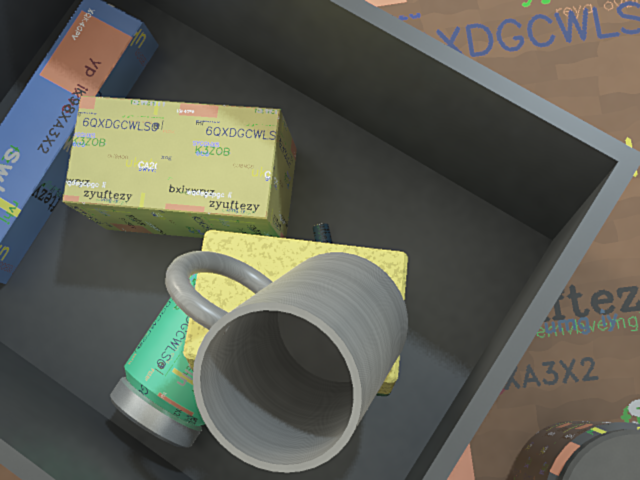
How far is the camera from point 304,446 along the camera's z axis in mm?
335

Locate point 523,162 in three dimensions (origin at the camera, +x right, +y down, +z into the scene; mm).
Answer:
(104, -40, 430)

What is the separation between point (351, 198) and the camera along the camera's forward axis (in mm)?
541

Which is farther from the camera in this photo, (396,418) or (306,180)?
(306,180)

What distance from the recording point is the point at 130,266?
54.7cm

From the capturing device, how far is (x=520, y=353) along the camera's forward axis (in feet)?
1.14

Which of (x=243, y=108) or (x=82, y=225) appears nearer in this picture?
(x=243, y=108)

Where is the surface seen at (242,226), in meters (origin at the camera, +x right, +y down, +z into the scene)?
(-0.046, -0.008, 0.495)

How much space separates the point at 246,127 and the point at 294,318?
12.6 cm

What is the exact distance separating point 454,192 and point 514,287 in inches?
2.78

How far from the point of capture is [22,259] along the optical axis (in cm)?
55.5

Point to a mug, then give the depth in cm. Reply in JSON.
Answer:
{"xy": [287, 361], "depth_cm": 40.7}

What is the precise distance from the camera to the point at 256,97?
1.844 feet

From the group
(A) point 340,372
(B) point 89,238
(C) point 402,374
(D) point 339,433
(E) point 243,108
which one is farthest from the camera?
(B) point 89,238

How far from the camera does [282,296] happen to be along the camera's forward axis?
31.8cm

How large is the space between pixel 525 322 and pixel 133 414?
23.1cm

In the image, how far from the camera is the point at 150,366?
1.548ft

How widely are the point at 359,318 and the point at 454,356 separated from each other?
0.651 feet
